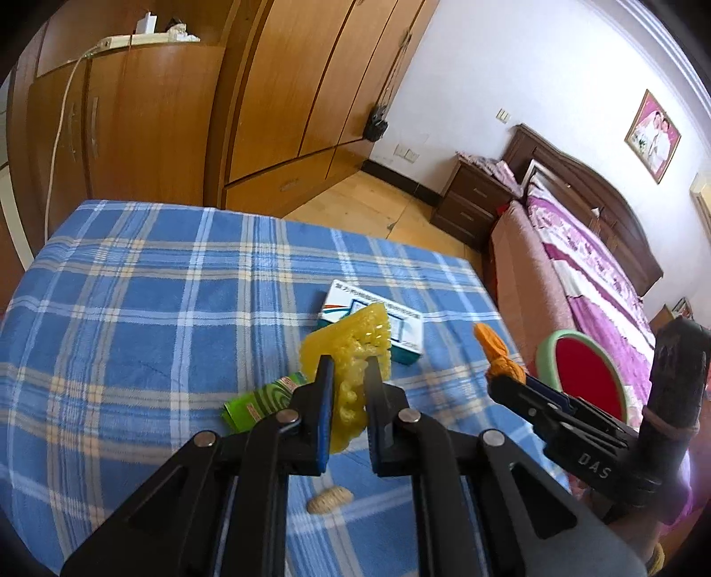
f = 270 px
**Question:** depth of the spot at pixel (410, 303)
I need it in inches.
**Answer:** approx. 11.1 inches

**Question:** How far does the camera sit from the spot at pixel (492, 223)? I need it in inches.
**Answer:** approx. 64.0 inches

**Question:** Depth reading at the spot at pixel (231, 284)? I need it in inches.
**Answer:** approx. 8.5 inches

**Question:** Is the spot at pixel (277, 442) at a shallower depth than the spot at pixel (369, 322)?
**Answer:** yes

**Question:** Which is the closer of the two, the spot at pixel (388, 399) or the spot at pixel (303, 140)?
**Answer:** the spot at pixel (388, 399)

